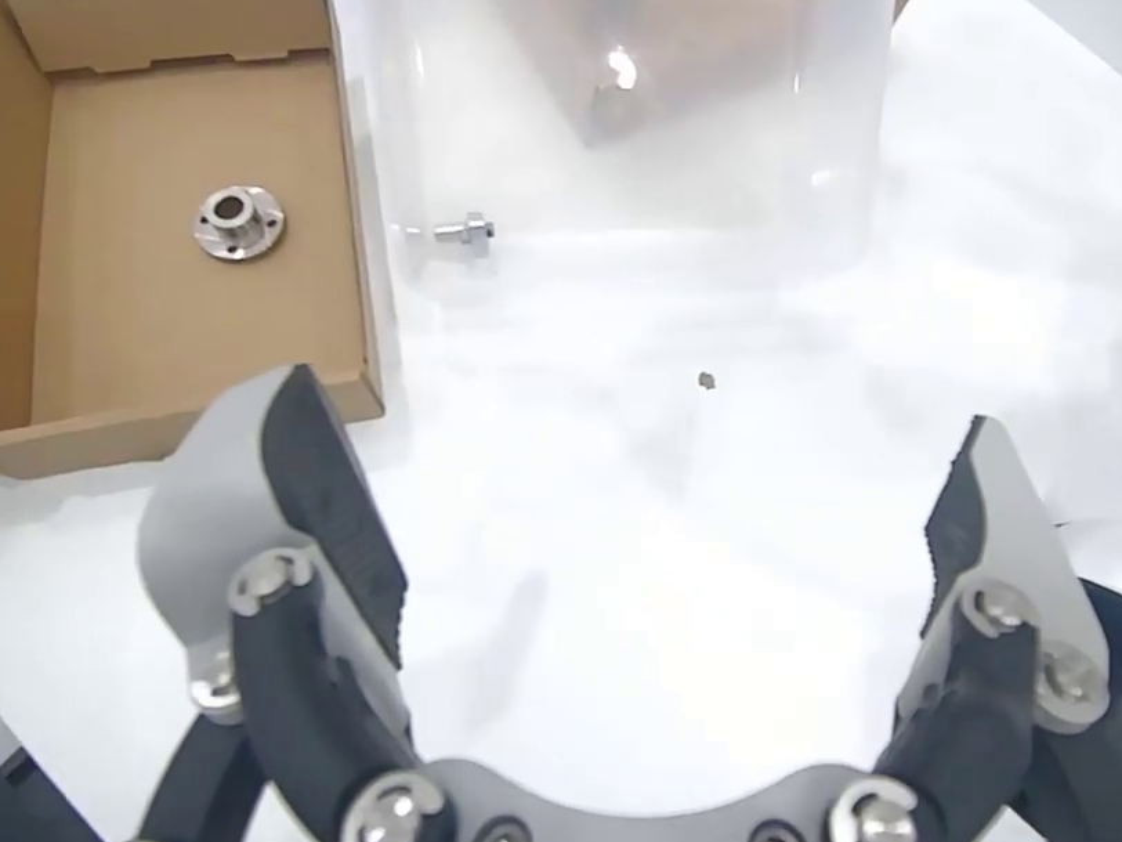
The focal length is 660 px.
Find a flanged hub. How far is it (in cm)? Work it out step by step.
Pixel: (239, 226)
Edge pixels: (195, 224), (283, 224)
Size in the image = 283 − 195 = 88 px
Actual size ≈ 5.6 cm
Distance from the camera = focal length × actual size / size in the image = 660 × 5.6 / 88 = 42.0 cm
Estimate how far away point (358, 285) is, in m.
0.407
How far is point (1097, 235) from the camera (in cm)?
57.4
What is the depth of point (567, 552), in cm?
40.9
